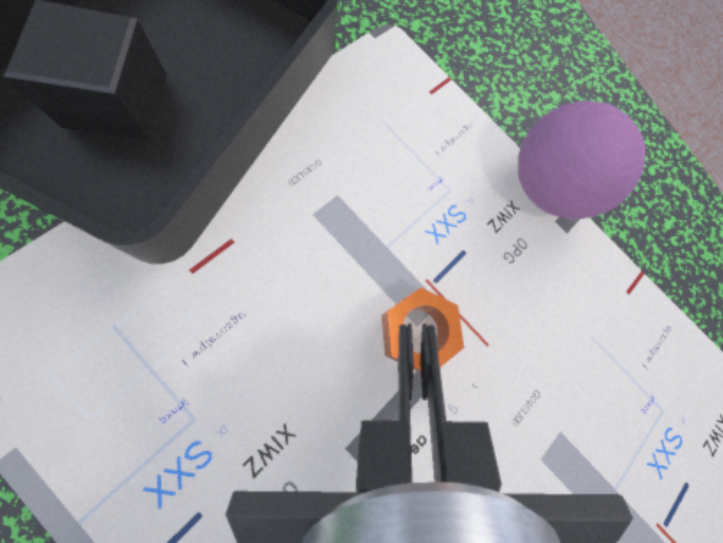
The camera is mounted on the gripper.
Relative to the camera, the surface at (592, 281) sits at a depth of 0.197 m.
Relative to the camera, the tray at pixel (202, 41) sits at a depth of 0.197 m.
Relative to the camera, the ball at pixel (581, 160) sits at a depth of 0.153 m.
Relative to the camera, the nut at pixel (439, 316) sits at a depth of 0.172 m.
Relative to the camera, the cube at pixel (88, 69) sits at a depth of 0.149 m.
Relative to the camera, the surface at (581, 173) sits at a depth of 0.155 m.
